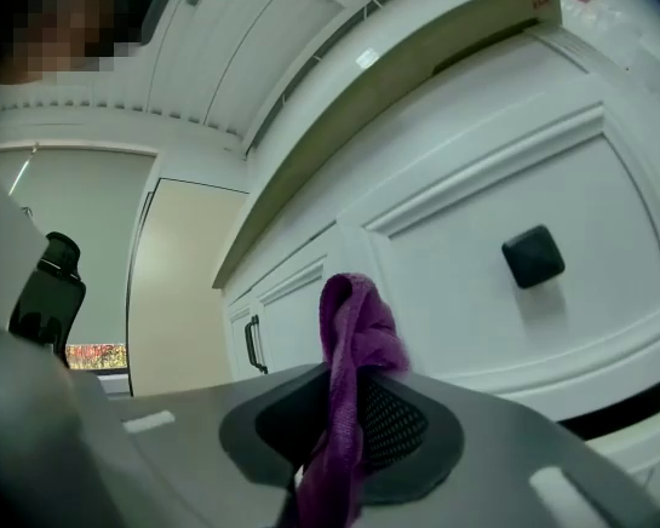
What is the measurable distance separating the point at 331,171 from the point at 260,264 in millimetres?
240

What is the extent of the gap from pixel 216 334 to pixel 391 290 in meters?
1.029

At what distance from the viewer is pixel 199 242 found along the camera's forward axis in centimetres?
107.5

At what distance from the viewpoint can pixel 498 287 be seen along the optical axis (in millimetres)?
90

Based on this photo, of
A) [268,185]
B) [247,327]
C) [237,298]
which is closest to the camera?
[268,185]

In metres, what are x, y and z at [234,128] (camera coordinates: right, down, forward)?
(-1.230, -1.688, 1.921)

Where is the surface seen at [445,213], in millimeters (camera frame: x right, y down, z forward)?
(85, -39, 119)

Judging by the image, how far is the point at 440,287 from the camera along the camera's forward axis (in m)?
0.119

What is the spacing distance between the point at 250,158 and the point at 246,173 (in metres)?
0.287

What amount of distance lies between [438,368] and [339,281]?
4.16 inches

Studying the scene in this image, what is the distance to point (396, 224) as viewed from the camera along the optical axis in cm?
14.6

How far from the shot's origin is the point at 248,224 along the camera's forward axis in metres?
0.346

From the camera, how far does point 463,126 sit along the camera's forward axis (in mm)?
110

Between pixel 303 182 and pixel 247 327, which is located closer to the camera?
pixel 303 182

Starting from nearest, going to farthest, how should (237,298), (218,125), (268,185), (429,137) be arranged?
(429,137), (268,185), (237,298), (218,125)

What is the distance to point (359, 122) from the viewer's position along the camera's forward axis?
0.610ft

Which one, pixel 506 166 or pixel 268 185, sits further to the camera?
pixel 268 185

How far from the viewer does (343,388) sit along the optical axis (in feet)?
0.274

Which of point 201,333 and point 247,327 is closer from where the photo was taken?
point 247,327

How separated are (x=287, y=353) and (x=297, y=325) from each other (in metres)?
0.064

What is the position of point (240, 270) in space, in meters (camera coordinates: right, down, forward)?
(-0.246, 0.016, 0.484)

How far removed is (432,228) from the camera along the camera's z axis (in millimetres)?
126

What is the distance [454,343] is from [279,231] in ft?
0.991
